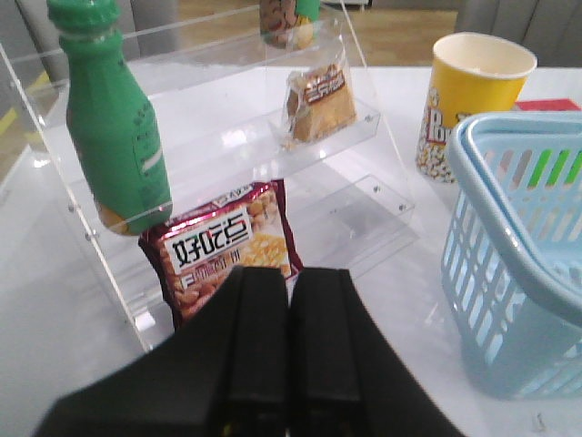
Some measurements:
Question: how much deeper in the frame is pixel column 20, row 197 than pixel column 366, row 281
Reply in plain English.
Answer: 0.079 m behind.

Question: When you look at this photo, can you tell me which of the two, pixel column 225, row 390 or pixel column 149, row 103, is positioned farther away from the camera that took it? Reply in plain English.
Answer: It would be pixel column 149, row 103.

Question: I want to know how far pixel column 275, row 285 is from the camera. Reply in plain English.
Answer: That's 0.105 m.

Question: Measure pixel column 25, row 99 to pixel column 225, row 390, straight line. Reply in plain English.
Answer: Just about 0.375 m.

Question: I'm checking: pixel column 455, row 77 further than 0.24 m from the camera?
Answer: yes

